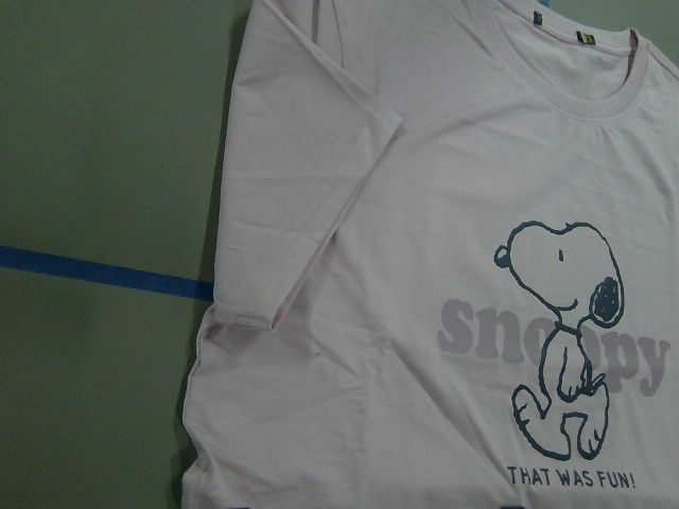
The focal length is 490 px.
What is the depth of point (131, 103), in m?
0.274
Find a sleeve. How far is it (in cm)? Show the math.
Position in the image: (308, 129)
Opposite edges: (225, 156), (368, 173)
Apparent size = sqrt((368 - 225)^2 + (173 - 156)^2) = 144 px
Actual size: about 9.1 cm
Depth = focal length * actual size / apparent size = 490 * 9.1 / 144 = 31.0 cm
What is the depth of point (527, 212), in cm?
36.3
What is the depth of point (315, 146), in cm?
31.0
